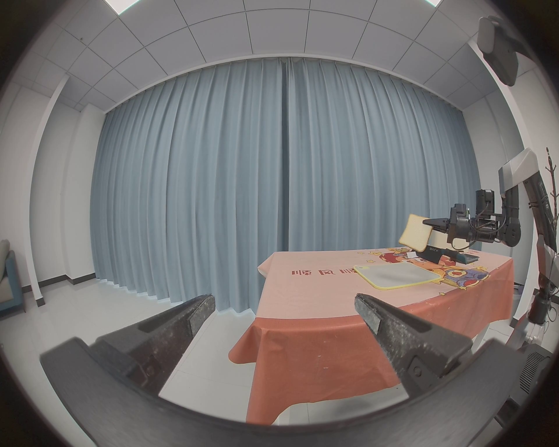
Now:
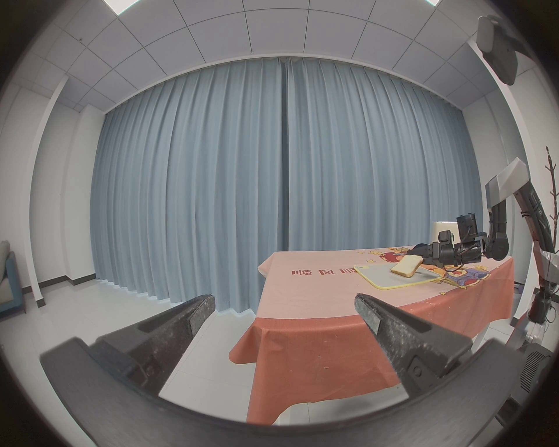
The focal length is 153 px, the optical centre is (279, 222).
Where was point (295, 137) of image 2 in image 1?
[295, 137]
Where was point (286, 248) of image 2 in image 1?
[285, 248]
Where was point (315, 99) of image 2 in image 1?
[315, 99]
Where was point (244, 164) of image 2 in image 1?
[244, 164]
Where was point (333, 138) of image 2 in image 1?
[334, 138]
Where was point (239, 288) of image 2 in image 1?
[239, 288]
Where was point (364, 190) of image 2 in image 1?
[364, 190]
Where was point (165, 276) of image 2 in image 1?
[165, 276]
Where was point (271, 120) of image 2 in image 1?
[271, 120]
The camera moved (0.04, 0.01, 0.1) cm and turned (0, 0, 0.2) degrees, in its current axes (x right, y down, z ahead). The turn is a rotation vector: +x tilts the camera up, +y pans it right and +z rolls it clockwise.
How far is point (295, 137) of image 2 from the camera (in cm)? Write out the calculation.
Match in image 1: (295, 137)
Lens distortion: too large to triangulate
Depth by eye ≈ 125.3 cm
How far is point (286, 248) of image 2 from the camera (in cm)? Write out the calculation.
Match in image 1: (285, 248)
Lens distortion: small
Without the rotation = (285, 248) rotated by (0, 0, -0.2) degrees = (285, 248)
Shift in x = 285 − 286 = -1 px, too small to triangulate
Depth by eye ≈ 128.0 cm
